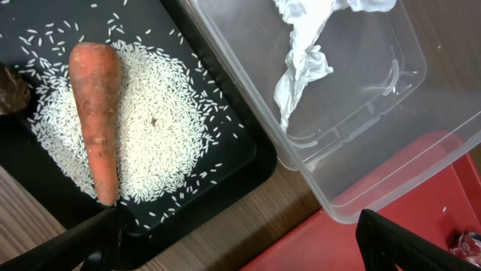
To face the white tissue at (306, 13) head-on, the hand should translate 6 cm right and 7 cm up.
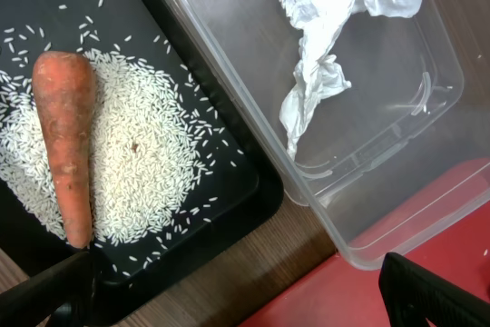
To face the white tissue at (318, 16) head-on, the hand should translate 6 cm right and 7 cm up.
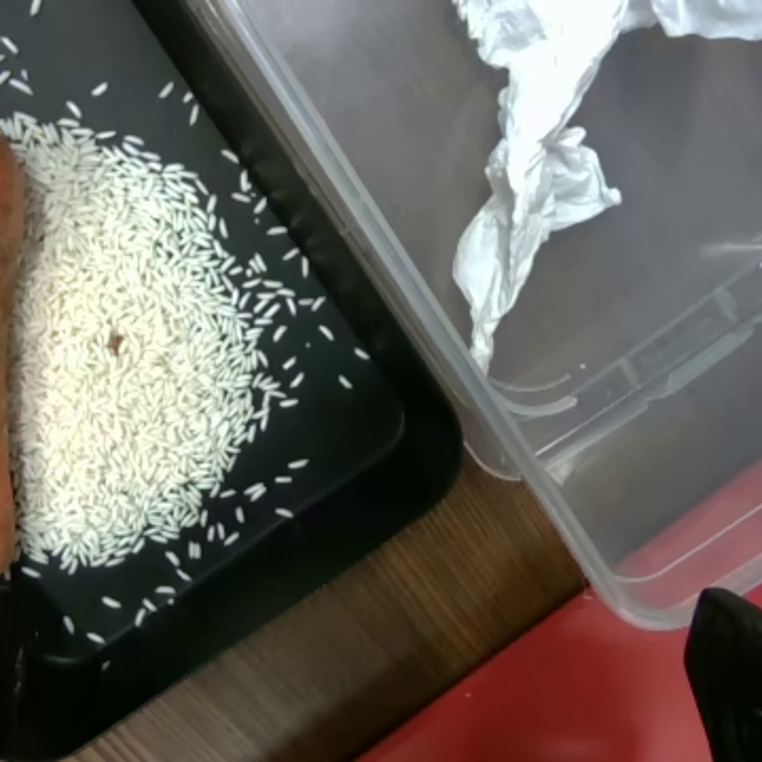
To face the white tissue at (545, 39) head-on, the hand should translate 6 cm right and 7 cm up.
